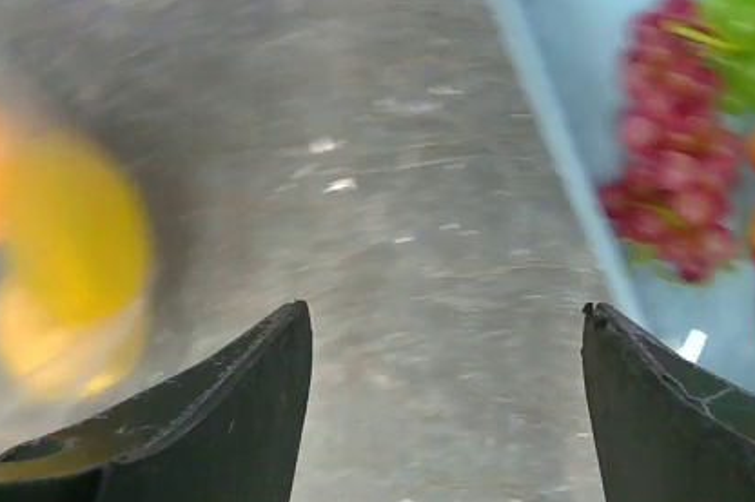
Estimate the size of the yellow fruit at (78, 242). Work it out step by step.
Actual span ≈ 9.0 cm
Edge pixels: (78, 136), (78, 323)
Span in the image = 323 − 136 = 187 px
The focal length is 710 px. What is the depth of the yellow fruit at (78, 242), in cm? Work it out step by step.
Distance from the camera = focal length × actual span ÷ span in the image = 710 × 9.0 ÷ 187 = 34.2 cm
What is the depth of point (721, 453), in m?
0.07
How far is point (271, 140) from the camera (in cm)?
39.8
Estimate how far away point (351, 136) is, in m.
0.39
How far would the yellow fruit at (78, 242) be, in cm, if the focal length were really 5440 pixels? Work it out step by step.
Distance from the camera = focal length × actual span ÷ span in the image = 5440 × 9.0 ÷ 187 = 261.8 cm
